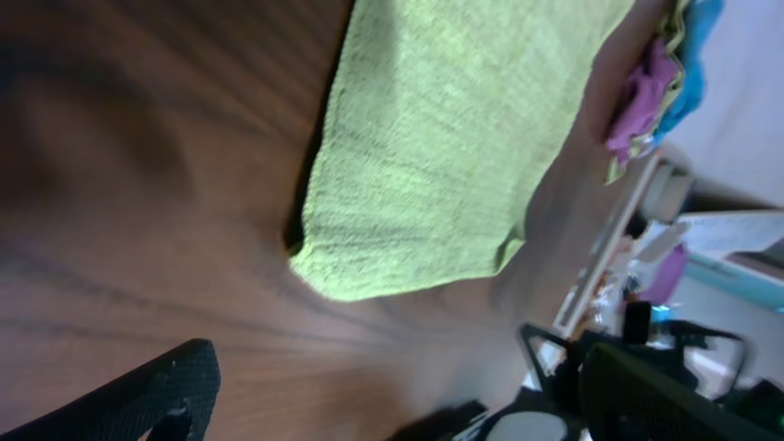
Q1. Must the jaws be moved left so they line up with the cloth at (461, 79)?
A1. no

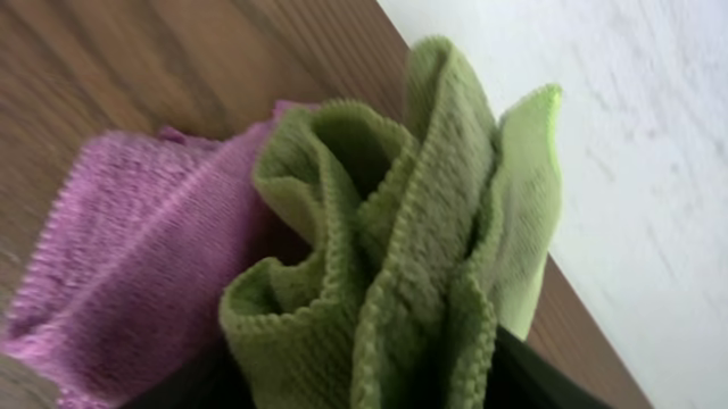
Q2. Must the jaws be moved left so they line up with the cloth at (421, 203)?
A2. no

